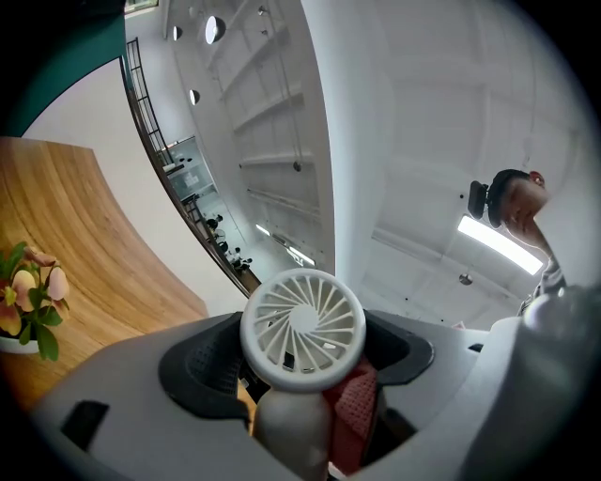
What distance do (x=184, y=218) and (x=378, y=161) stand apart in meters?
2.387

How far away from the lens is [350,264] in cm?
257.9

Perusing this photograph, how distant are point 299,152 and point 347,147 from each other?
216.6cm

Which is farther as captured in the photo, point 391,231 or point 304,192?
point 304,192

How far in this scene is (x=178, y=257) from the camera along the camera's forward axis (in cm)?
62.6

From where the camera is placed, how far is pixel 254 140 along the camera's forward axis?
386.4 centimetres

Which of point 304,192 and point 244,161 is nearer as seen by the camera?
point 304,192

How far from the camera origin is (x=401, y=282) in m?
2.919

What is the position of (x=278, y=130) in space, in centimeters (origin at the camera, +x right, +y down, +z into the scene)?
(-52.7, -287.6, 298.3)

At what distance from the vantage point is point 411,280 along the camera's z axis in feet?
8.736

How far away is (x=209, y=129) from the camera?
12.056 ft

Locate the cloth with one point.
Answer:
(353, 412)

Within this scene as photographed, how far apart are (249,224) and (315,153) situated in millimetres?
6025

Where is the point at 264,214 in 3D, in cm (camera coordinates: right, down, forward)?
(-155.6, -133.1, 612.6)

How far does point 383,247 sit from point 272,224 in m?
4.509

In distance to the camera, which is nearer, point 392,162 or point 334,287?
point 334,287

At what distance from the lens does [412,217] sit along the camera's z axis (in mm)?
2139

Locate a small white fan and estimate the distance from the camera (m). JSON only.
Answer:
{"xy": [302, 328], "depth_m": 0.087}

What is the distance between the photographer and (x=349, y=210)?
174.2cm
